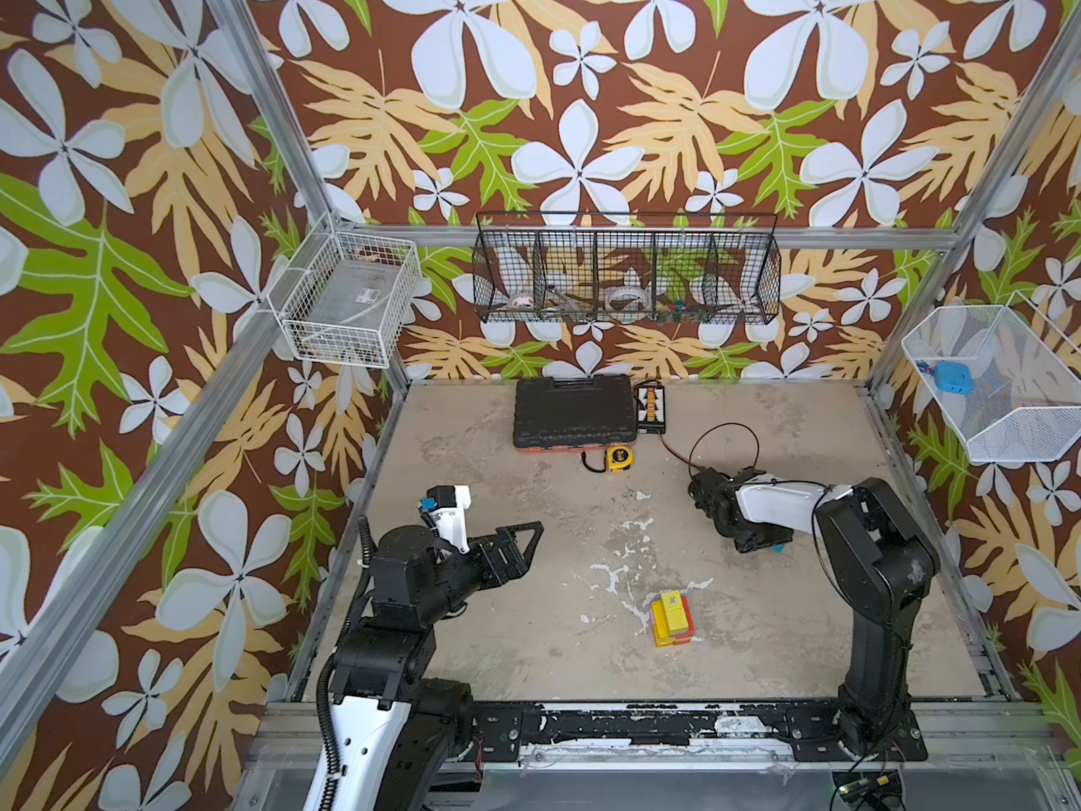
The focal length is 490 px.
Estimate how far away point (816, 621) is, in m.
0.867
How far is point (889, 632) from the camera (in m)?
0.557
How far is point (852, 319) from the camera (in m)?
1.123
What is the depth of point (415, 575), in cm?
52.8
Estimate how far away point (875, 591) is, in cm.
51.4
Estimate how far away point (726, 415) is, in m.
1.170
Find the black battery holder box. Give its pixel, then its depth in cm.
(650, 400), 116.8 cm
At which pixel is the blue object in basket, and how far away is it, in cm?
(950, 377), 87.0 cm
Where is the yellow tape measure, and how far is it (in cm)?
(620, 457), 105.7 cm
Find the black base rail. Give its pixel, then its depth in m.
(546, 731), 0.761 m
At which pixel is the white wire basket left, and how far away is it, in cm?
(352, 294), 87.9 cm
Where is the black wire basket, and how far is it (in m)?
(698, 267), 0.982 m
